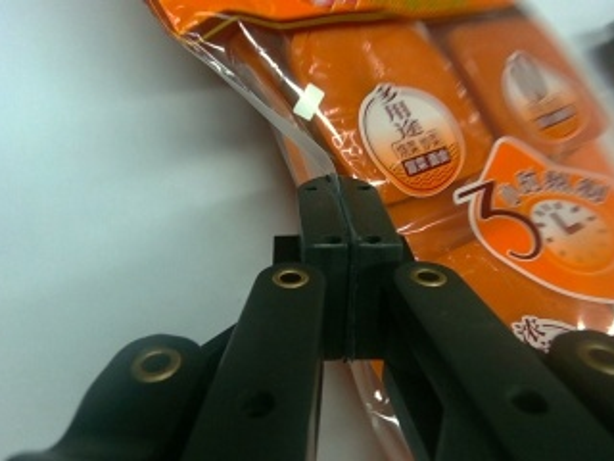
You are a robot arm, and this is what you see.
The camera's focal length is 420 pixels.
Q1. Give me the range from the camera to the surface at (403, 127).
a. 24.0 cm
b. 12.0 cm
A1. b

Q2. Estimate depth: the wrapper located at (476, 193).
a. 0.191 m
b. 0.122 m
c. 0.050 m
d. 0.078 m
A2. b

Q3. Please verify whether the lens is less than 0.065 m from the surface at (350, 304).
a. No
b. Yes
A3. a

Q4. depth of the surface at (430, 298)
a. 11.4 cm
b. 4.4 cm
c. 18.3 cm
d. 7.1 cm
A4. d

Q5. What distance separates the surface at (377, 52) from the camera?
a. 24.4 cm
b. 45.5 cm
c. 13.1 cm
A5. c

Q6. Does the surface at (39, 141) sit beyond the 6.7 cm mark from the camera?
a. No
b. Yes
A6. b

